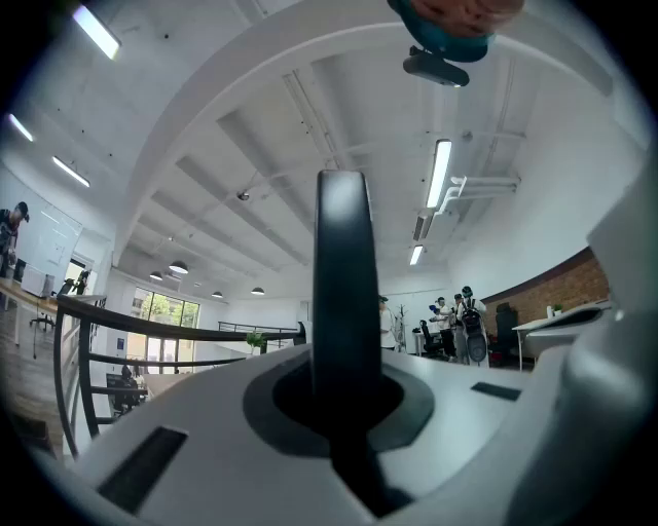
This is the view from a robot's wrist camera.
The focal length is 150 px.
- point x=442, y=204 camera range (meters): 2.05
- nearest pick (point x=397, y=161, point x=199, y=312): point x=397, y=161
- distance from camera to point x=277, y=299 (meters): 5.99
